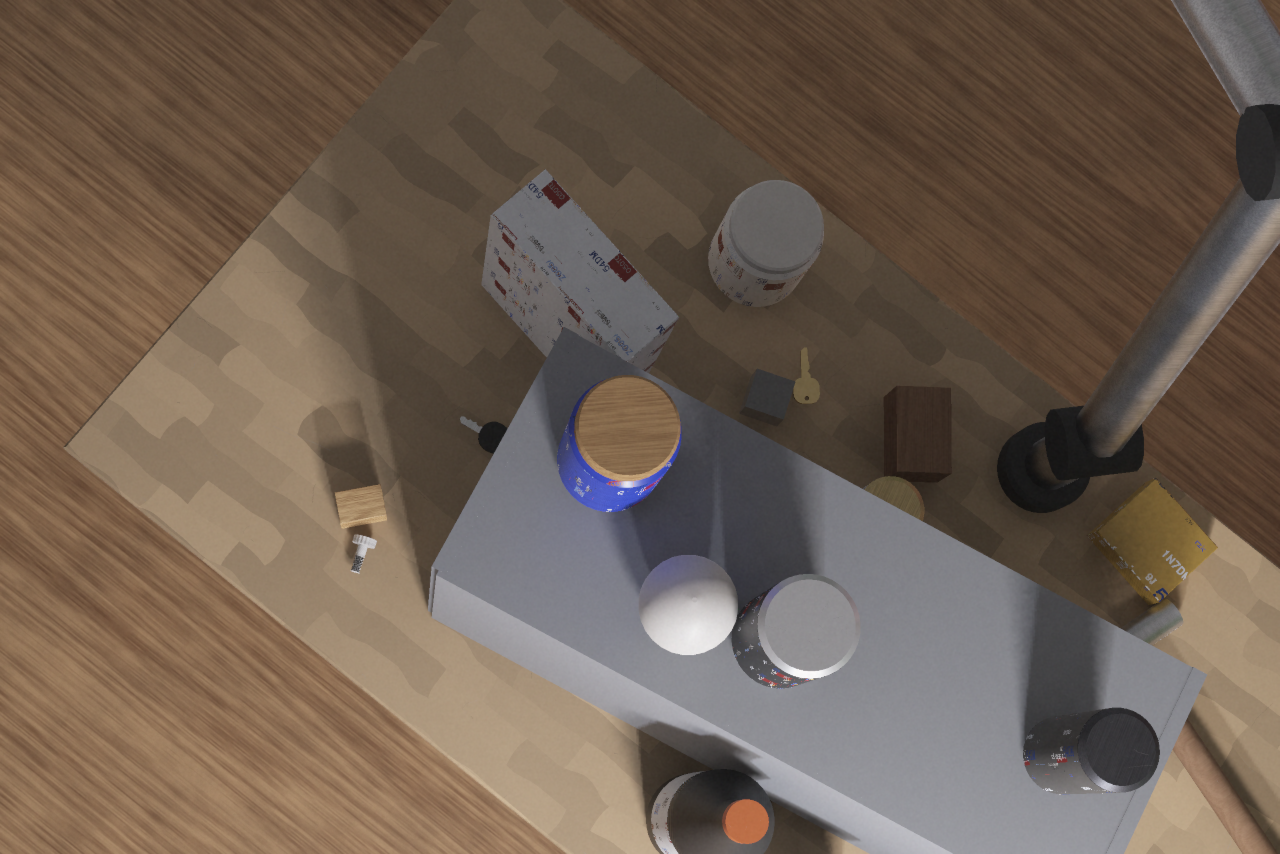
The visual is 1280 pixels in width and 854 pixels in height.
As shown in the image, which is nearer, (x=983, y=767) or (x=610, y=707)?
(x=983, y=767)

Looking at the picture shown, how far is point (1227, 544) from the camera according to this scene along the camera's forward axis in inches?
74.30

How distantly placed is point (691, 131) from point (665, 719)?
0.551m

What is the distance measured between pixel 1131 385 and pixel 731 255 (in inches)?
14.19

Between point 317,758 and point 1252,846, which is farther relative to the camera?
point 317,758

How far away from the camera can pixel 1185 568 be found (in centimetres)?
184.9

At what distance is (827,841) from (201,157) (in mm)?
1133

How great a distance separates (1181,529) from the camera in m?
1.854

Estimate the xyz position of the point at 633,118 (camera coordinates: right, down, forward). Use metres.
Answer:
(-0.006, -0.267, 1.899)

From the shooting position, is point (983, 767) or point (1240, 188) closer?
point (1240, 188)

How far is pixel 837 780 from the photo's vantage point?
4.879 ft

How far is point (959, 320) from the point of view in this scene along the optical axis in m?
1.897

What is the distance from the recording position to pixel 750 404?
1.830 m

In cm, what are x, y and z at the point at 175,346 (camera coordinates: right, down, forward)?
(-38.6, -6.7, 182.3)

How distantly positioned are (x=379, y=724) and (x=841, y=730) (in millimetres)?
993

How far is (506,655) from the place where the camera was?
1.785m

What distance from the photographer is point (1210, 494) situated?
2.527m

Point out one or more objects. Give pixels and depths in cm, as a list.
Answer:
- can [796,631]: 137.8 cm
